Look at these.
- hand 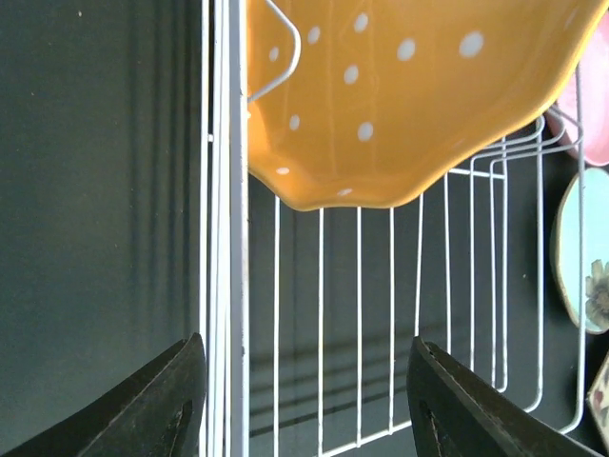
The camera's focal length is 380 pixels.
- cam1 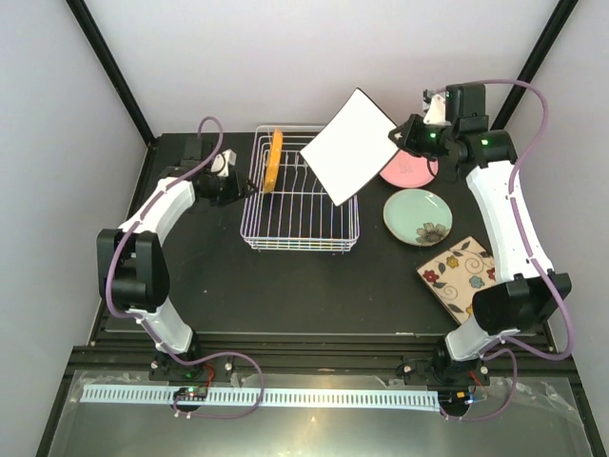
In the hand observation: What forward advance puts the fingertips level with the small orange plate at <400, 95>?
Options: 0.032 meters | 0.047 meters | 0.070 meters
0.070 meters
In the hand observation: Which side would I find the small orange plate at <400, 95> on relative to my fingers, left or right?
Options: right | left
right
